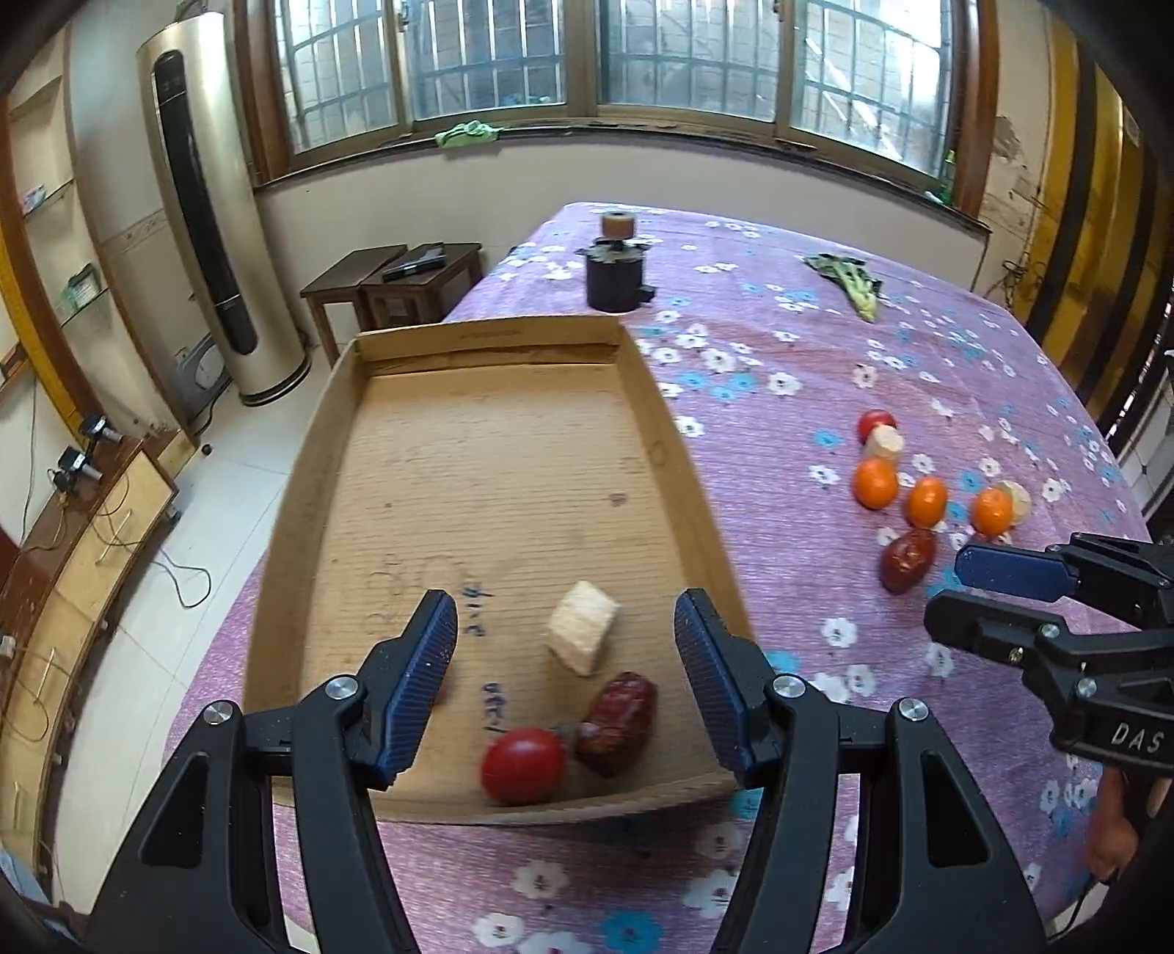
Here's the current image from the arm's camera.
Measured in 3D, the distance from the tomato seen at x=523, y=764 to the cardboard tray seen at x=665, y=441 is 18.6 centimeters.
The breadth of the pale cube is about 2.5 centimeters.
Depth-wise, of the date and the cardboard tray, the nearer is the date.
